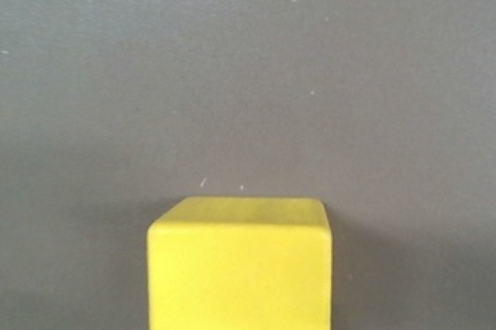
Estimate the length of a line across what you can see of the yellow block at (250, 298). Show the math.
True size ≈ 4.9 cm
Edges: (150, 298), (330, 298)
Apparent size = 330 - 150 = 180 px
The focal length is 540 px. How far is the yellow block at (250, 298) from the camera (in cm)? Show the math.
Distance = focal length · true size / apparent size = 540 · 4.9 / 180 = 14.7 cm
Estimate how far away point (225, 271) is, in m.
0.14
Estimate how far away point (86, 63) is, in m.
0.19
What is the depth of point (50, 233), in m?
0.19
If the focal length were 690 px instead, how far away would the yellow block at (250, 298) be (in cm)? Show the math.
Distance = focal length · true size / apparent size = 690 · 4.9 / 180 = 18.8 cm
